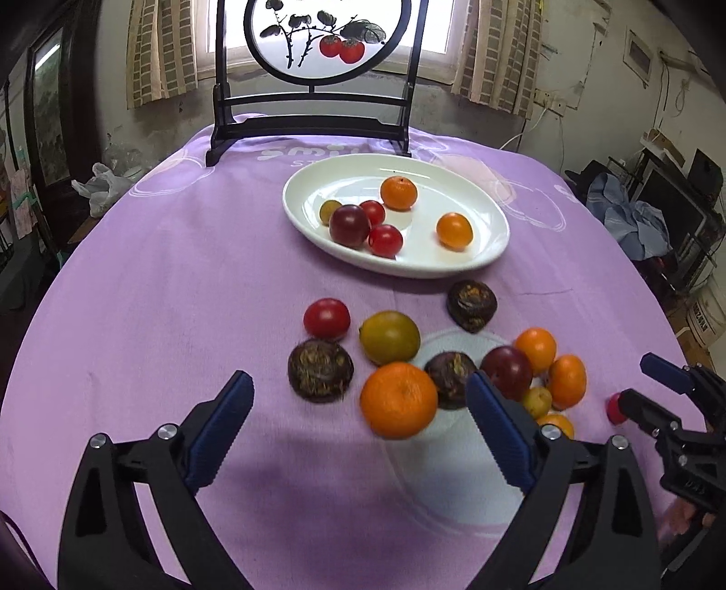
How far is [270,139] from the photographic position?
46.2 centimetres

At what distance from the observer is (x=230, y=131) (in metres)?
0.424

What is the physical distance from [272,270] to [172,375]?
0.414 ft

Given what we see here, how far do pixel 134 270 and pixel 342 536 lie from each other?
0.967 ft

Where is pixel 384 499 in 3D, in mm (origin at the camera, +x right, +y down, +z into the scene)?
(15, 117, 132)

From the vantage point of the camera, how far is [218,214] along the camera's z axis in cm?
28.9

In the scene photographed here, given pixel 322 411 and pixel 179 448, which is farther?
pixel 322 411

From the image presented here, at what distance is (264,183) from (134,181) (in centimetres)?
97.0

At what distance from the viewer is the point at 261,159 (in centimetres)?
39.9

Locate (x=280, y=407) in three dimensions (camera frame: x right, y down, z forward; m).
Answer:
(-0.051, 0.070, 0.165)

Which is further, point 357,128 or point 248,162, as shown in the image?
point 357,128

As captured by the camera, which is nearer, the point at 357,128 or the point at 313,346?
the point at 313,346

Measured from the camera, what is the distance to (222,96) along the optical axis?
366 millimetres

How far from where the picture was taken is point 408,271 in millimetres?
215

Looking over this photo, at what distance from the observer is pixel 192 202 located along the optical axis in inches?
11.91

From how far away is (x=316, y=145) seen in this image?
45.2 cm

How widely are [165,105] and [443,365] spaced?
1397mm

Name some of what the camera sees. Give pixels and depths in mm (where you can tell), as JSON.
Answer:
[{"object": "orange round tomato", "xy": [455, 230], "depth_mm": 262}, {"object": "small orange mandarin", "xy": [398, 193], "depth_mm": 303}, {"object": "yellow-green round fruit", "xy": [389, 337], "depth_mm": 177}, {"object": "red tomato", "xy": [327, 318], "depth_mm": 190}, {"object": "small yellow-green fruit", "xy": [328, 210]}, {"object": "dark purple plum-like fruit", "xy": [349, 225], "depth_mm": 238}]
